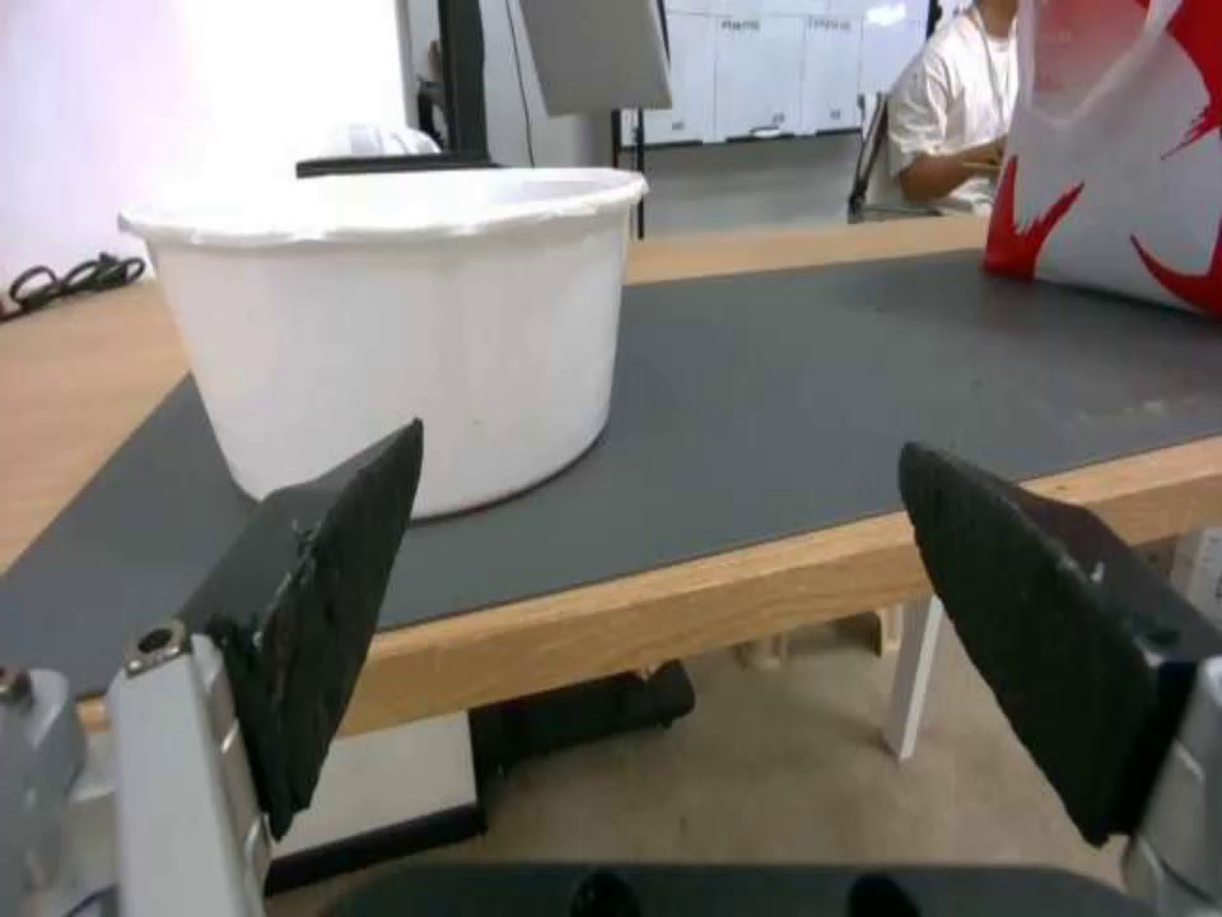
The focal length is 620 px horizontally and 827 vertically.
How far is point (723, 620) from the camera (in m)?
0.248
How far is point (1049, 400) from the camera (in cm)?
34.7
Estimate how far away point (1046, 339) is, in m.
0.433
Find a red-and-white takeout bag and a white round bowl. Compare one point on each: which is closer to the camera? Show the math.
Red-and-white takeout bag: at (1122, 140), depth ≈ 44.8 cm
White round bowl: at (396, 324), depth ≈ 23.3 cm
Depths: 23.3 < 44.8
Closer: white round bowl
